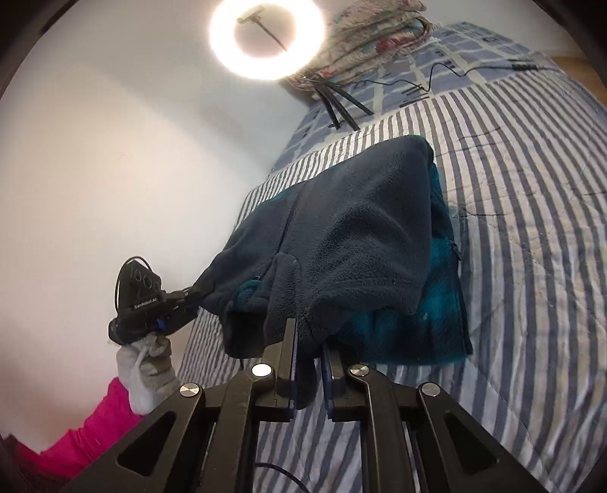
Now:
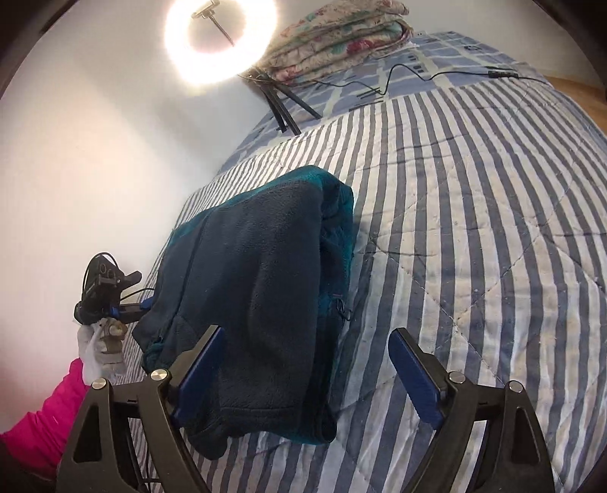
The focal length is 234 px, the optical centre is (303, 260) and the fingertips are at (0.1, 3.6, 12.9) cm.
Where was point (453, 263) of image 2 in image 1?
[523, 218]
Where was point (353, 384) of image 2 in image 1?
[475, 311]
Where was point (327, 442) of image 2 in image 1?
[465, 362]
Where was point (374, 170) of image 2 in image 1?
[445, 156]
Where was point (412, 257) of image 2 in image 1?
[495, 216]
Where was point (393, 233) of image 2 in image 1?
[476, 202]
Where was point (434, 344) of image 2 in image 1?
[523, 273]
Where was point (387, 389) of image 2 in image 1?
[500, 310]
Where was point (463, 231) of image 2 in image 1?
[524, 197]
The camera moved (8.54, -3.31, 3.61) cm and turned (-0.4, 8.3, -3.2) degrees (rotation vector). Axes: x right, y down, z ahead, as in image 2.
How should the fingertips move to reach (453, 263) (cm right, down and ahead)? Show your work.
In image 1: (523, 218)
Lens distortion: too large to triangulate
Estimated depth ~ 14.2 cm
Right of the camera ~ 10.7 cm
Down from the camera ~ 0.2 cm
Offset = (right, down, depth) - fingertips = (10.7, 0.2, 14.2) - (0.1, 3.6, 12.9) = (10.6, -3.4, 1.3) cm
Between the fingers? no
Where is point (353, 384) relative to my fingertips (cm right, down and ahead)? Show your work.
In image 1: (475, 311)
Lens distortion: too large to triangulate
Estimated depth ~ 13.8 cm
Right of the camera ~ 3.4 cm
Down from the camera ~ 8.3 cm
Offset = (right, down, depth) - fingertips = (3.4, 8.3, 13.8) - (0.1, 3.6, 12.9) = (3.3, 4.7, 0.9) cm
Between the fingers? no
